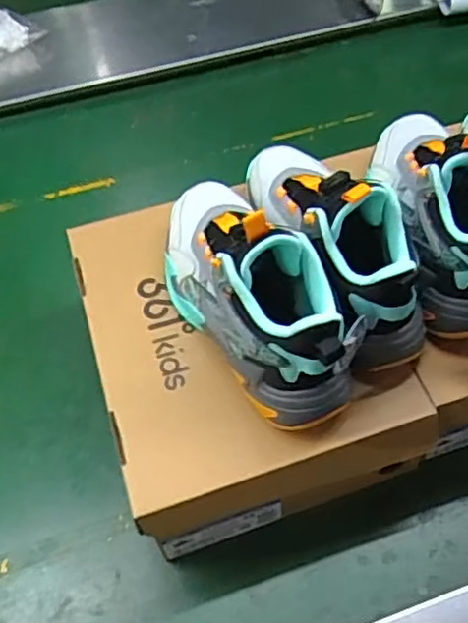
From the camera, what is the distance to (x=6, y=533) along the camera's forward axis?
616mm

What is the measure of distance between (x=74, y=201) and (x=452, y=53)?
0.688 metres

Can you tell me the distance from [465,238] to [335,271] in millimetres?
105

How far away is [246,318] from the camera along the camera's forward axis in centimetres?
47.3

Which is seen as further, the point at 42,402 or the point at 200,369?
the point at 42,402

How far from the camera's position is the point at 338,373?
1.590 feet

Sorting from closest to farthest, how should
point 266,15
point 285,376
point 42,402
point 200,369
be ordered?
point 285,376 < point 200,369 < point 42,402 < point 266,15

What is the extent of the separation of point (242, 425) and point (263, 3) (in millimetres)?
913

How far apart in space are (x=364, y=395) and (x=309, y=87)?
0.701m

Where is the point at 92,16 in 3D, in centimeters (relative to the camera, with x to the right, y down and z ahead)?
(-25.8, -54.1, 119.9)

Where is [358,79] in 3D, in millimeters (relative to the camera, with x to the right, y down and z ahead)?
(211, -394, 1087)

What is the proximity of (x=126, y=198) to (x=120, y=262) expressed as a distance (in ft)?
0.973

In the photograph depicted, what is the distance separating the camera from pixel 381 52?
106.9cm

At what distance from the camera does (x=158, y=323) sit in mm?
595

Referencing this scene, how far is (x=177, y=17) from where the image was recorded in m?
1.179

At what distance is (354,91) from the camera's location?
1.110m

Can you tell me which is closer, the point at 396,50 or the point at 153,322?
the point at 153,322

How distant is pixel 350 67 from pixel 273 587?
33.06 inches

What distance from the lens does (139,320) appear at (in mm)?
598

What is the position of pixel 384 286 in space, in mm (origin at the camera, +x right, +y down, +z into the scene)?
(110, -18, 470)

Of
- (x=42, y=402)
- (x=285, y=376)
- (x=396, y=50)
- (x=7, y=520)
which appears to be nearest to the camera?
(x=285, y=376)

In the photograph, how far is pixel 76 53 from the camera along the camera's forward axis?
126.5 centimetres

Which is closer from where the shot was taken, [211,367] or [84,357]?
[211,367]
